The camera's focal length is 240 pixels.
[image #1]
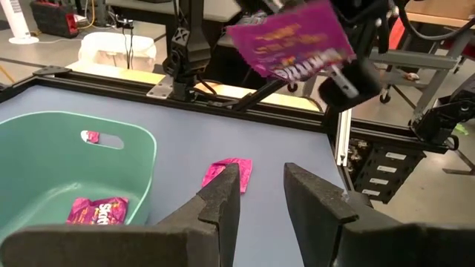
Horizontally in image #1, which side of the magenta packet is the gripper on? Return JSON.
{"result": "right"}
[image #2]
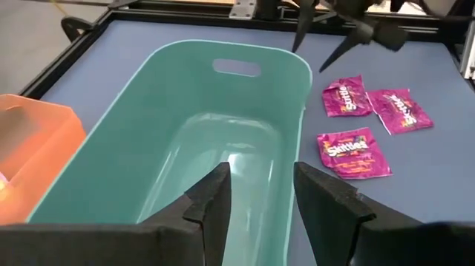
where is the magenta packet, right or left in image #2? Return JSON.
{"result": "right"}
